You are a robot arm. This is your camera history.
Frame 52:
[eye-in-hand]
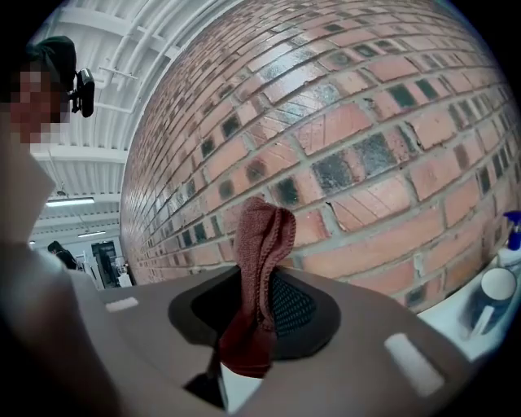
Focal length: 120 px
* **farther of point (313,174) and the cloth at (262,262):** Point (313,174).
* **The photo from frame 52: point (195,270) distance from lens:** 33.2 cm.
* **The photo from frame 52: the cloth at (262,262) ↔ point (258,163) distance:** 16.7 cm.
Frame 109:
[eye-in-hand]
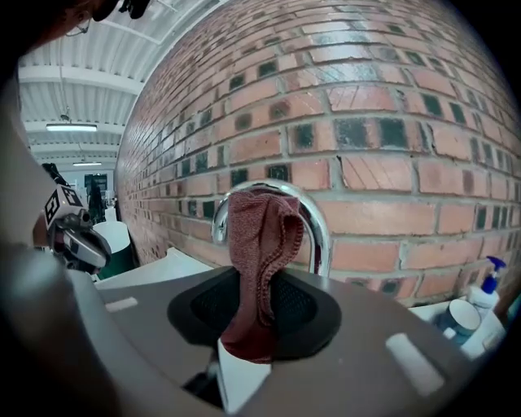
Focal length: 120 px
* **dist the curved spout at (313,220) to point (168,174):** 48.6 cm.
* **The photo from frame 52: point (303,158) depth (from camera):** 17.2 cm.
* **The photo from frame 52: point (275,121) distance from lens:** 18.7 cm.
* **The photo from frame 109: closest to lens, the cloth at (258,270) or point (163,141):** The cloth at (258,270).
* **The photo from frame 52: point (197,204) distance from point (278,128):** 25.3 cm.
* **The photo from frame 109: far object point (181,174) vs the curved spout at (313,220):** Point (181,174).
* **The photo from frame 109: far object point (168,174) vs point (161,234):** Point (161,234).
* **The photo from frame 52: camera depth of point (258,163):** 20.8 cm.
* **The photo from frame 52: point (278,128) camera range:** 18.6 cm.
